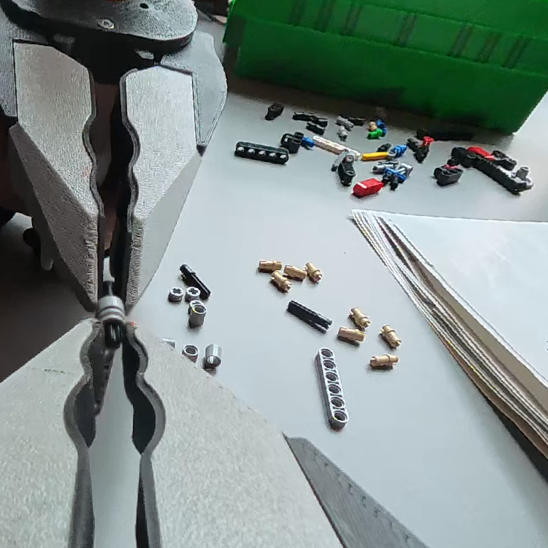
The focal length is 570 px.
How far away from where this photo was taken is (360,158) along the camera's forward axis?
1.652 feet

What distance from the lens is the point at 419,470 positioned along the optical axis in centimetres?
24.8

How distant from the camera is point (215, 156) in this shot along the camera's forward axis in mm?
446

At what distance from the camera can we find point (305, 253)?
366 mm

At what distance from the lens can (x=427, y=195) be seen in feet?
1.569

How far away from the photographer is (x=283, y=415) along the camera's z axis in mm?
250

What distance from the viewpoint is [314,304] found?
0.325 m

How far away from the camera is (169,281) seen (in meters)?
0.307

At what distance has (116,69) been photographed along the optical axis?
0.223 metres
